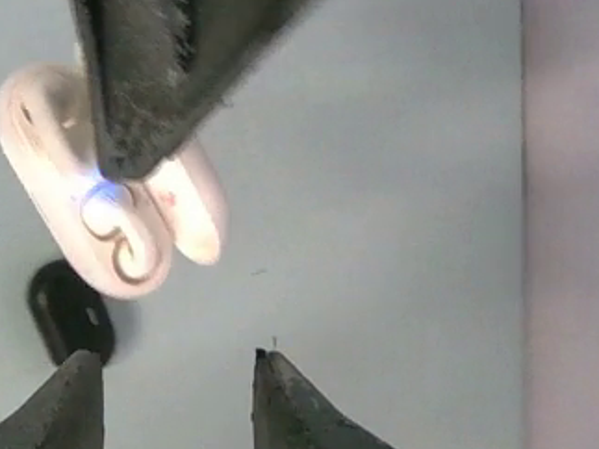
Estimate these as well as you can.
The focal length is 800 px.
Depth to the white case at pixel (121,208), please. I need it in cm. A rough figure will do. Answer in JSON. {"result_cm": 20}
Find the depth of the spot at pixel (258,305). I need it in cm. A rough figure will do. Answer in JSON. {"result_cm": 50}
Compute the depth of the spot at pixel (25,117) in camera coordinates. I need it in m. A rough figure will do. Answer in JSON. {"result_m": 0.19}
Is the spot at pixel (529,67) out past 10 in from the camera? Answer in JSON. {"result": true}
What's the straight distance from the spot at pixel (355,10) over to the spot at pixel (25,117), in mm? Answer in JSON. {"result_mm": 372}
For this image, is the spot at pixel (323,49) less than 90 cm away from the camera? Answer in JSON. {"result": true}
